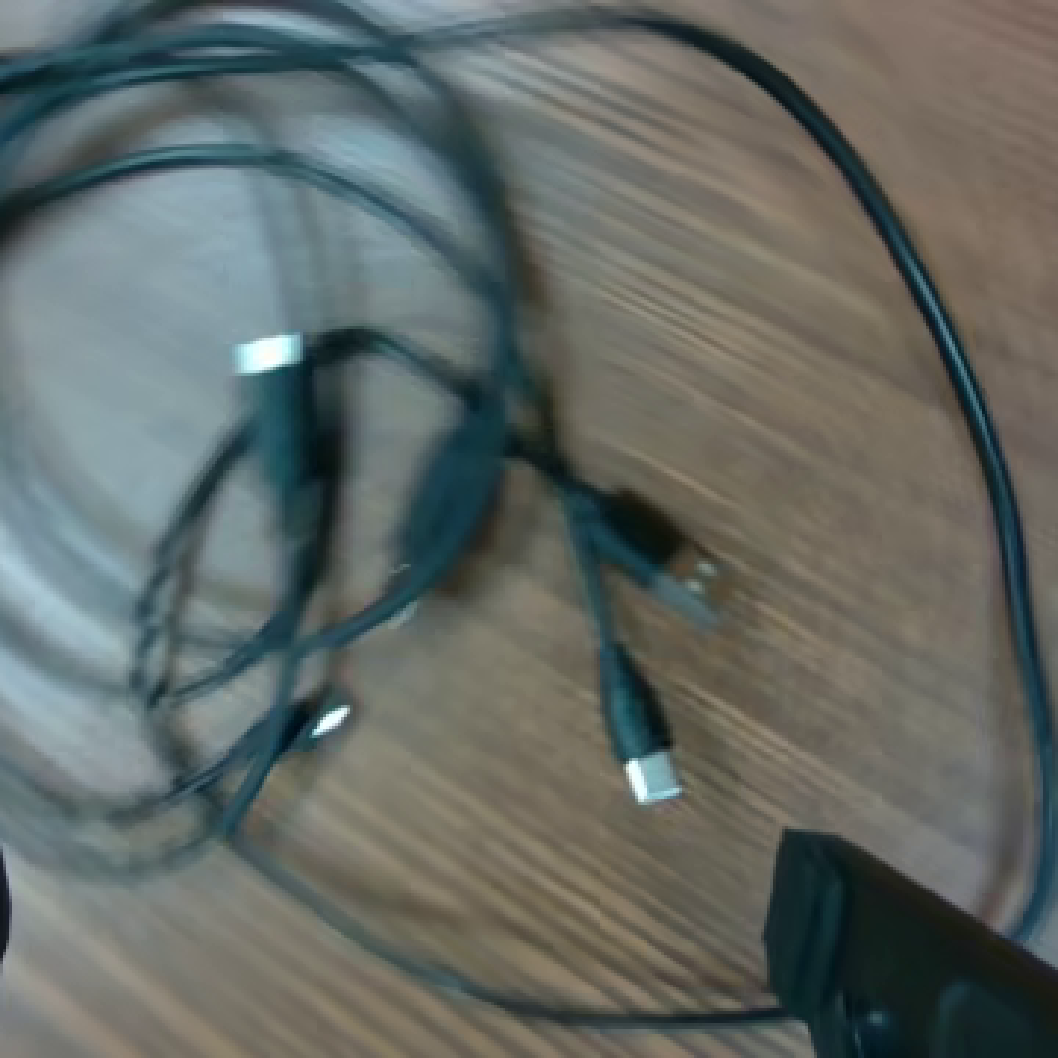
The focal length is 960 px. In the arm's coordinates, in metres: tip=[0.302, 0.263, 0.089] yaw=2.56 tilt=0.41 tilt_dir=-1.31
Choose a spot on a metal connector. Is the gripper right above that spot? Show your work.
Metal connector: pixel (650, 768)
Spot straight below the gripper: (559, 625)
Error right in the picture ≈ 0.019 m
Error up in the picture ≈ -0.027 m
Picture right, in the arm's axes = (cos(yaw), sin(yaw)) = (cos(2.56), sin(2.56)) = (-0.836, 0.549)
Picture up, in the arm's axes = (-sin(yaw), cos(yaw)) = (-0.549, -0.836)
Move = error right × picture right + error up × picture up = 0.019 × (-0.836, 0.549) + (-0.027) × (-0.549, -0.836) = (-0.001, 0.033) m
Goal = tip + move = (0.302, 0.263) + (-0.001, 0.033) = (0.301, 0.296) m
Length of the move = √((-0.001)² + 0.033²) = 0.033 m
Lined up (within 0.02 m)? 0.033 ≥ 0.02, so no
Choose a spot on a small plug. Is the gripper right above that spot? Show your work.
Small plug: pixel (630, 700)
Spot straight below the gripper: (559, 625)
Error right in the picture ≈ 0.015 m
Error up in the picture ≈ -0.013 m
Picture right, in the arm's axes = (cos(yaw), sin(yaw)) = (cos(2.56), sin(2.56)) = (-0.836, 0.549)
Picture up, in the arm's axes = (-sin(yaw), cos(yaw)) = (-0.549, -0.836)
Move = error right × picture right + error up × picture up = 0.015 × (-0.836, 0.549) + (-0.013) × (-0.549, -0.836) = (-0.005, 0.019) m
Goal = tip + move = (0.302, 0.263) + (-0.005, 0.019) = (0.297, 0.282) m
Length of the move = √((-0.005)² + 0.019²) = 0.01965 m
Lined up (within 0.02 m)? 0.01965 < 0.02, so yes
